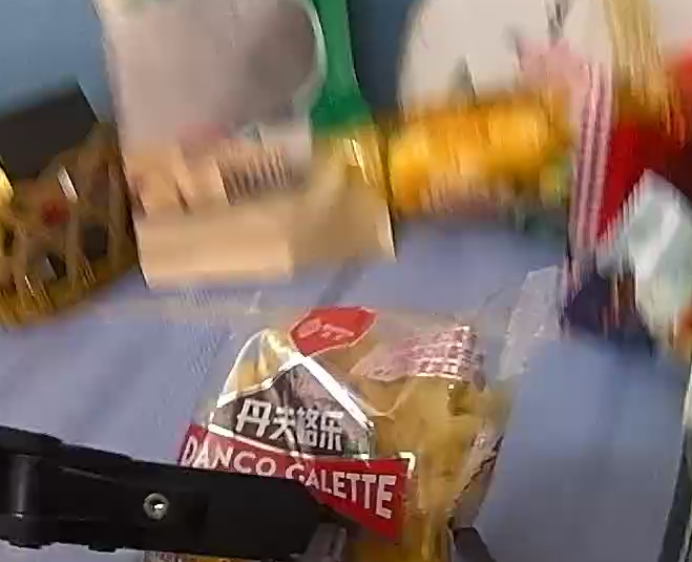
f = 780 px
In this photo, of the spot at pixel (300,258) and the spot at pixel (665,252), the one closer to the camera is the spot at pixel (665,252).
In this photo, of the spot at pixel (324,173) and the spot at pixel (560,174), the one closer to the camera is the spot at pixel (560,174).
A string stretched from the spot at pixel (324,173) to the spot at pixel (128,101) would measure 11.0cm.
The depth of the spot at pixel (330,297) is 33.5cm.
